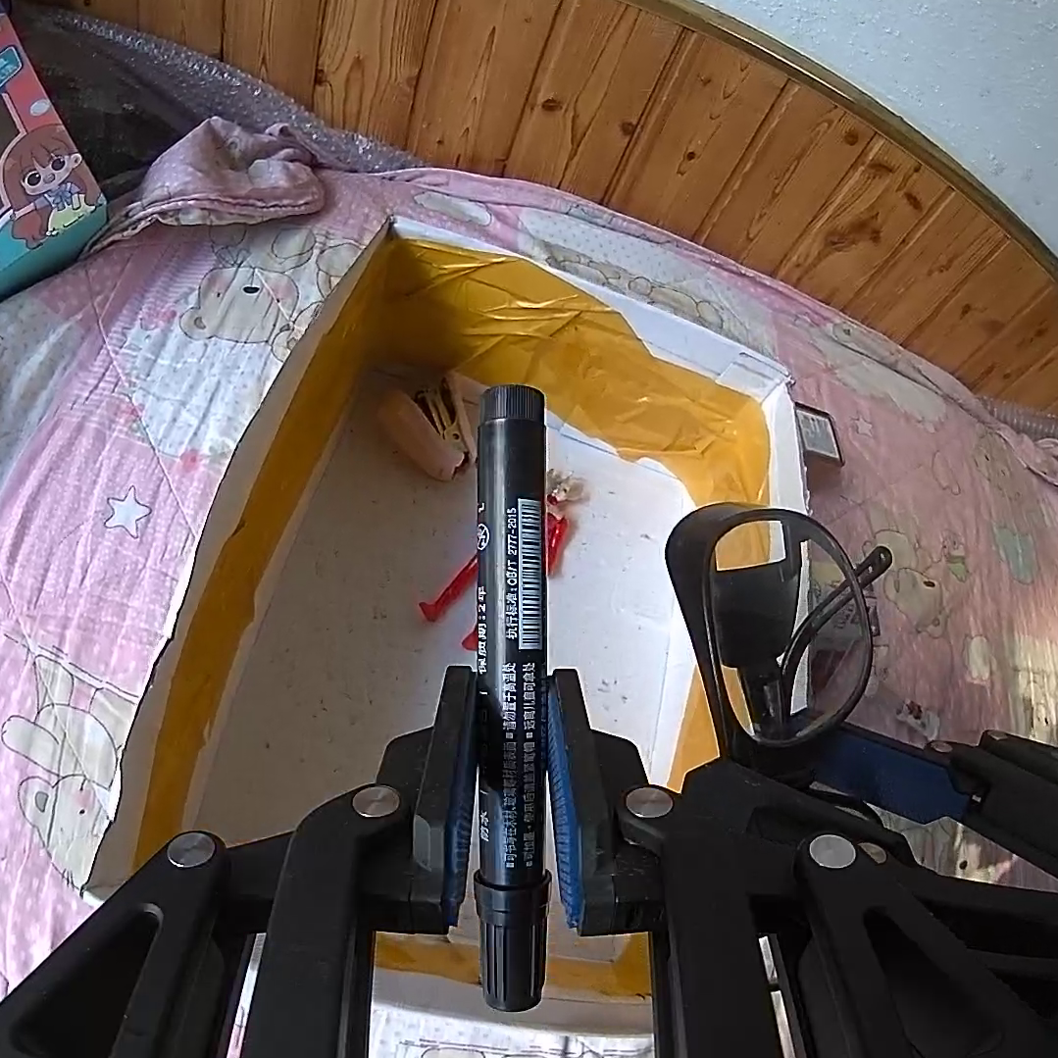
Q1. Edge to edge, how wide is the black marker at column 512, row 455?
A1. approximately 0.013 m

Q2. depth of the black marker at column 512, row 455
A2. approximately 0.118 m

